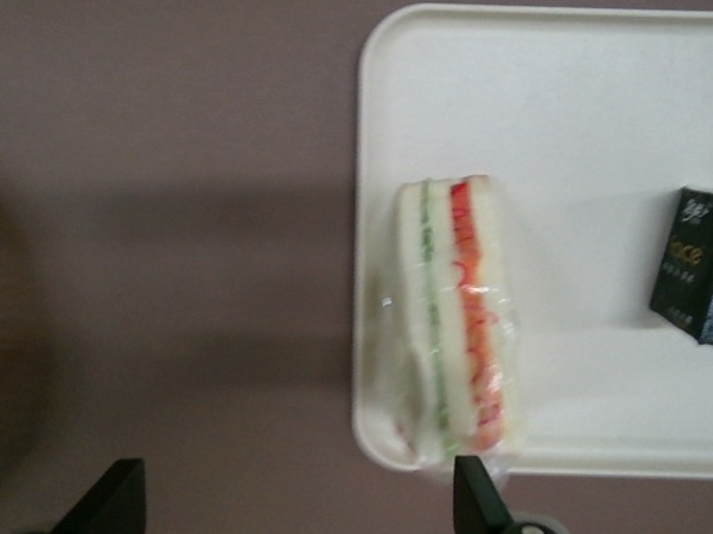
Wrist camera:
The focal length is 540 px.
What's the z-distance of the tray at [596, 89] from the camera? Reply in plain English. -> Somewhere near 284 millimeters.
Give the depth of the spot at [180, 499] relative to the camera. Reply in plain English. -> Close to 361 millimeters.
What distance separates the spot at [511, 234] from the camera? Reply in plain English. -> Close to 305 millimeters.
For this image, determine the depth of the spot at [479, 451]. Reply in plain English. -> Approximately 228 millimeters.
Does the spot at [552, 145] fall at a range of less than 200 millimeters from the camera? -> Nope
